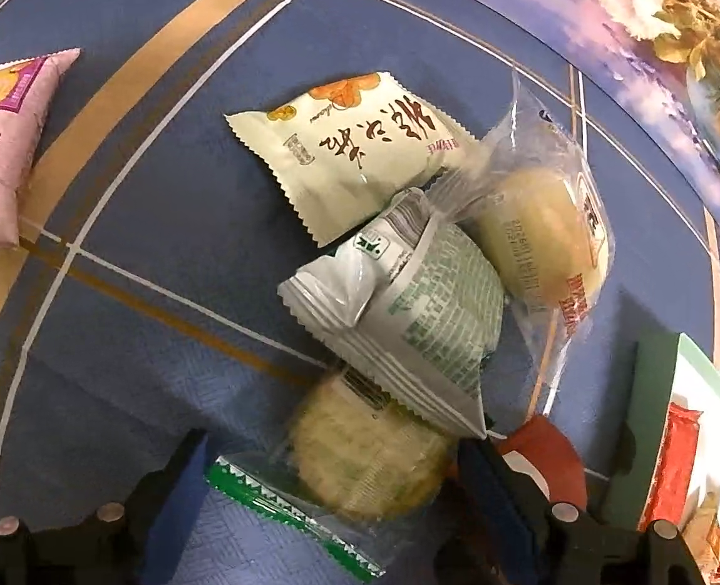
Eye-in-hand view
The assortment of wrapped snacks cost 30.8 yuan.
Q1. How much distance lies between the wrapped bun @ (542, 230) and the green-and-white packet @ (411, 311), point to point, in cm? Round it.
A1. about 6 centimeters

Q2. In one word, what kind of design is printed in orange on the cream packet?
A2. Flower

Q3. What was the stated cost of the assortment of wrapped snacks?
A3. The stated cost was 30.8 yuan.

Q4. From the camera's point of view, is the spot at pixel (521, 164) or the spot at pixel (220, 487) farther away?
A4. the spot at pixel (521, 164)

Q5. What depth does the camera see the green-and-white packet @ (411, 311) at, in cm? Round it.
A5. about 9 centimeters

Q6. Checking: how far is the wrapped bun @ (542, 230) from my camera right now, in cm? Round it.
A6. about 12 centimeters

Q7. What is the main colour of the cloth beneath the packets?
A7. The cloth is mainly blue.

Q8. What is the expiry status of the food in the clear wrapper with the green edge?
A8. Cannot be determined from the photo.

